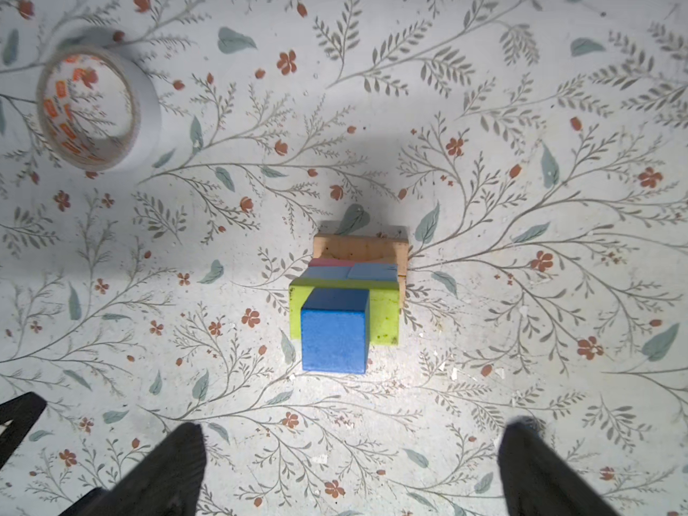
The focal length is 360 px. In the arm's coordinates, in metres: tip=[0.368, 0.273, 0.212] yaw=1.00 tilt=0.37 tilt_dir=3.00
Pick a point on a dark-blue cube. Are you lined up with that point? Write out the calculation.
Dark-blue cube: at (334, 313)
Spot straight below the gripper: (379, 311)
Offset right in the image ≈ -0.018 m
Offset up in the image ≈ 0.009 m
Image right, in the arm's axes = (cos(yaw), sin(yaw)) = (cos(1.00), sin(1.00)) = (0.540, 0.841)
Image up, in the arm's axes = (-sin(yaw), cos(yaw)) = (-0.841, 0.540)
Move = offset right × image right + offset up × image up = -0.018 × (0.540, 0.841) + 0.009 × (-0.841, 0.540) = (-0.017, -0.010) m
New position = tip + move = (0.368, 0.273) + (-0.017, -0.010) = (0.351, 0.263) m
Length of the move = √((-0.017)² + (-0.010)²) = 0.01972 m
Lined up (within 0.02 m)? 0.01972 < 0.02, so yes
